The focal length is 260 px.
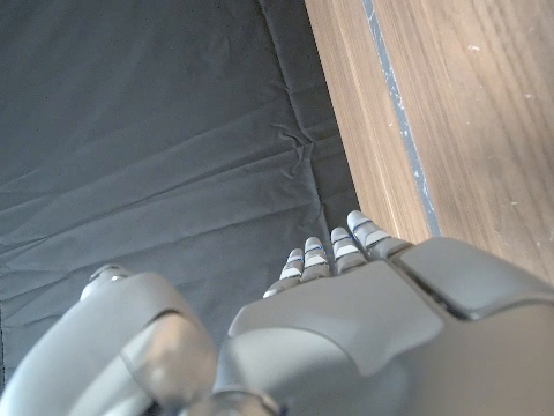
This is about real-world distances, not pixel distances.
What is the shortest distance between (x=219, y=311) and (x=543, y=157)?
0.524 metres

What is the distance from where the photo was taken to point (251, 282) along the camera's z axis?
1.737 feet

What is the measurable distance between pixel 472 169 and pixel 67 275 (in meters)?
0.754

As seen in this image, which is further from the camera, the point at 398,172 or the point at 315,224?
the point at 315,224

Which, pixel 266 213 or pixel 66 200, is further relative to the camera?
pixel 66 200

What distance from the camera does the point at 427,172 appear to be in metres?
0.231

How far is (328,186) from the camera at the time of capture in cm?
53.0

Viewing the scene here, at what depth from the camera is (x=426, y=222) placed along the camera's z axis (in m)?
0.256

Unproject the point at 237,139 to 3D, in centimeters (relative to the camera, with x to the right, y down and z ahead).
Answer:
(-8.7, -13.7, 56.4)

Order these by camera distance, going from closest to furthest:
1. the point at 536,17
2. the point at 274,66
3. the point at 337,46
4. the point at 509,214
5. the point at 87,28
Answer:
1. the point at 536,17
2. the point at 509,214
3. the point at 337,46
4. the point at 274,66
5. the point at 87,28

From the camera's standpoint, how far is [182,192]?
0.568m

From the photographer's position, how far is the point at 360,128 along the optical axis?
0.392 meters

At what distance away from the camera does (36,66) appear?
663mm

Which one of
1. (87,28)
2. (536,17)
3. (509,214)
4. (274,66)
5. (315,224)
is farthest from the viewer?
(87,28)

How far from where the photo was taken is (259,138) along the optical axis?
21.96 inches

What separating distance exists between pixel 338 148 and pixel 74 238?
626 millimetres

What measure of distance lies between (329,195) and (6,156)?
802 millimetres

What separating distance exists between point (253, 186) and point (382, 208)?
0.268 metres

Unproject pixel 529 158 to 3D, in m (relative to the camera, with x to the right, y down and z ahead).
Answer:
(0.126, -0.022, 0.130)

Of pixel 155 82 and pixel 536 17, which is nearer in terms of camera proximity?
pixel 536 17

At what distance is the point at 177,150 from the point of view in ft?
1.904

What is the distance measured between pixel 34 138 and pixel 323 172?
2.345 feet

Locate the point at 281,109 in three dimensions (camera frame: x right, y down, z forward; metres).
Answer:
(0.009, -0.195, 0.558)
